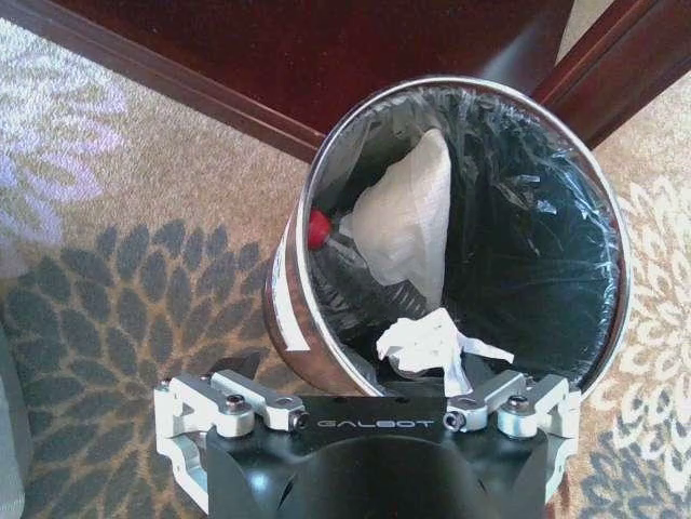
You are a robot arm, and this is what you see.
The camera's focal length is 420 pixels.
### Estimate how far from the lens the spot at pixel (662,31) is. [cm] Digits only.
28.9

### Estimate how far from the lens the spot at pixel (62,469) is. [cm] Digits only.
40.9

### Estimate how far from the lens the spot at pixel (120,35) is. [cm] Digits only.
43.8

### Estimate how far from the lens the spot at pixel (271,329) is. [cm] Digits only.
46.4

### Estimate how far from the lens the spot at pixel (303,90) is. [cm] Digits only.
47.6

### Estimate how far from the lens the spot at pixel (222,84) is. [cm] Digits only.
45.4

